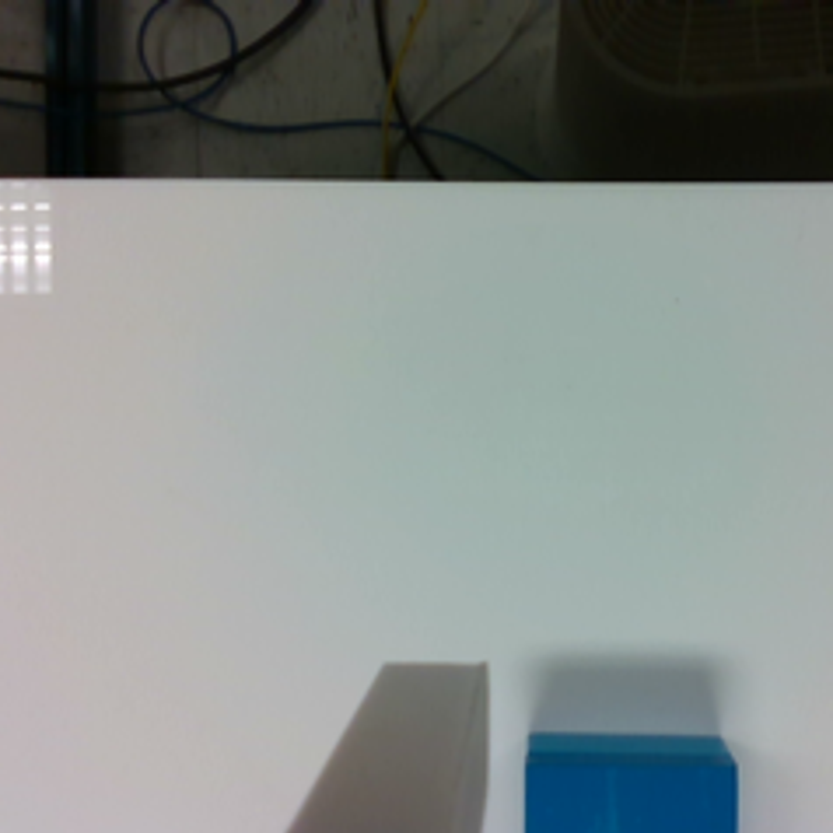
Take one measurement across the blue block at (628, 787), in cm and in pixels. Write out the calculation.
Real size ≈ 6.7 cm
Endpoints: (526, 787), (736, 787)
Apparent size = 736 − 526 = 210 px
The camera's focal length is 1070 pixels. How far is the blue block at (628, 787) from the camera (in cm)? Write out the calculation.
Distance from the camera = focal length × real size ÷ apparent size = 1070 × 6.7 ÷ 210 = 34.1 cm
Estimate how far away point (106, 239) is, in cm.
36.7
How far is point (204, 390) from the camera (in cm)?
36.9
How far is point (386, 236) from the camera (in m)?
0.367
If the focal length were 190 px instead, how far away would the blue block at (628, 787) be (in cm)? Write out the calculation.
Distance from the camera = focal length × real size ÷ apparent size = 190 × 6.7 ÷ 210 = 6.1 cm
